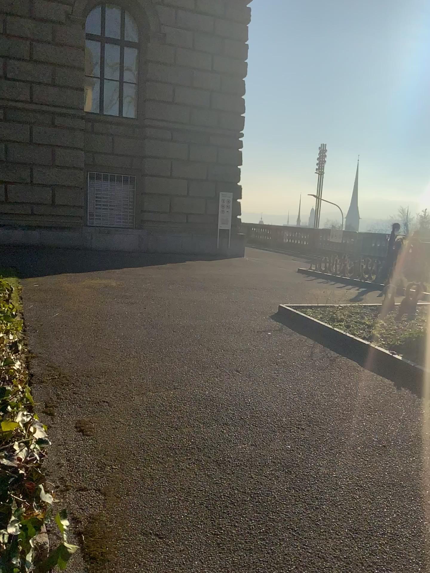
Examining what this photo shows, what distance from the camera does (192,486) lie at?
238 cm

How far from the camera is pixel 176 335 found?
4.94 meters

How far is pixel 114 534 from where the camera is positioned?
6.66 ft

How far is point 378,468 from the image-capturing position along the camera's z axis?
8.78 feet

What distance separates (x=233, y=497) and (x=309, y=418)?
1075 mm

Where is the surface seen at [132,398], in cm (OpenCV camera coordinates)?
(-57, 83, 333)

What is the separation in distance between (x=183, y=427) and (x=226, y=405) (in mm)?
465

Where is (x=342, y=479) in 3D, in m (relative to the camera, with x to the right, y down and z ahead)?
(0.69, 1.06, 2.54)

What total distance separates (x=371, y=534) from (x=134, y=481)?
45.0 inches

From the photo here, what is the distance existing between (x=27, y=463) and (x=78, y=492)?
155 cm

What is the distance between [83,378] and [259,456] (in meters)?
1.57

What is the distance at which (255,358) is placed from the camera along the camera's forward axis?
14.5 ft

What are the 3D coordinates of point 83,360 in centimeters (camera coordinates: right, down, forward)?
(-110, 67, 399)

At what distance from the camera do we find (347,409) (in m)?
3.43

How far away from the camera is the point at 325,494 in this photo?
94.0 inches

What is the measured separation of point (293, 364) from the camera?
4305mm

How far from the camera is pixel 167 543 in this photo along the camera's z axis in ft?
6.58
